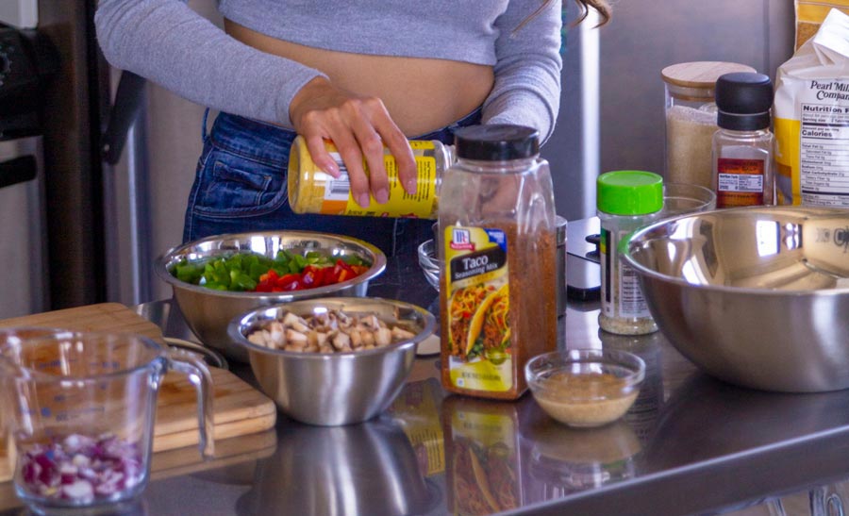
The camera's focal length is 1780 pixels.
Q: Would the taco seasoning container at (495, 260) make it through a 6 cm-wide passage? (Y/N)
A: N
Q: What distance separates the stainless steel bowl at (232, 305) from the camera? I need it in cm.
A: 151.5 cm
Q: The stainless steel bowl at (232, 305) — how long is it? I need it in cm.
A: 18.3 cm
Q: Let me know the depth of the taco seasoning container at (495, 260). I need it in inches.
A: 55.8 in
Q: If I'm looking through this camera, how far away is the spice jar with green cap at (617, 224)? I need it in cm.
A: 159.8 cm
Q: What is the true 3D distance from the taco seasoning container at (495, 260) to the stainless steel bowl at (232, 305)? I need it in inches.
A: 9.6 in
